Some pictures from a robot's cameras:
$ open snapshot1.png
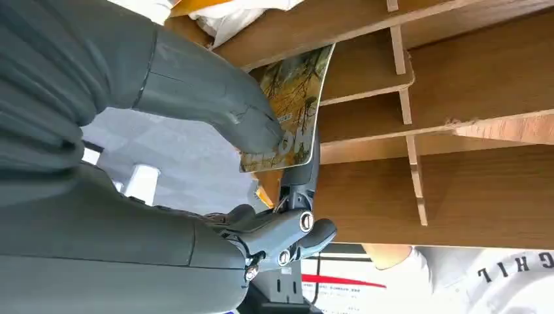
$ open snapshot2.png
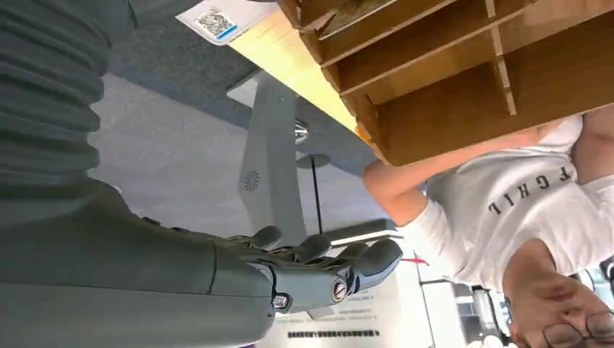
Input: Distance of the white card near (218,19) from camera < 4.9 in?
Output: No.
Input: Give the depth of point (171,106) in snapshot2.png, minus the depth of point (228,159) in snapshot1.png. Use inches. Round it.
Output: -31
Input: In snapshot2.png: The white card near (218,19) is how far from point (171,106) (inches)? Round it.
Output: 64
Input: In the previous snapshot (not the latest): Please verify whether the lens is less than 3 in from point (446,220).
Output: No.
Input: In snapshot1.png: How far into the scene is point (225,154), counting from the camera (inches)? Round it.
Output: 94
